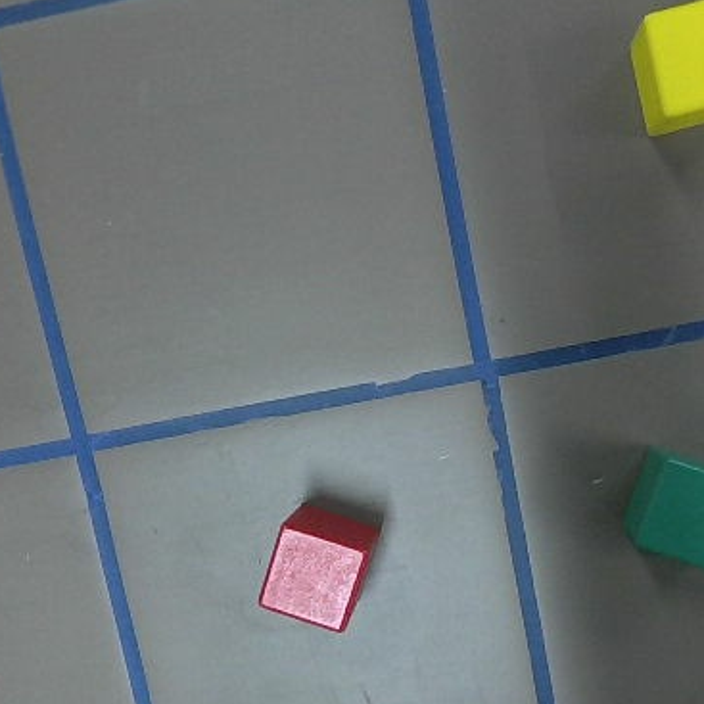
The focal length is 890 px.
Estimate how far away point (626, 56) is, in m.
0.472
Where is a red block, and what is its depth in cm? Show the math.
Location: (321, 559)
Edge pixels: (301, 618), (335, 514)
Size in pixels = √((335 − 301)² + (618 − 514)²) = 109 px
True size ≈ 6.2 cm
Distance from the camera = focal length × true size / size in pixels = 890 × 6.2 / 109 = 50.6 cm
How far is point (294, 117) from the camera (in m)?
0.485
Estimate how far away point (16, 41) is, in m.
0.485
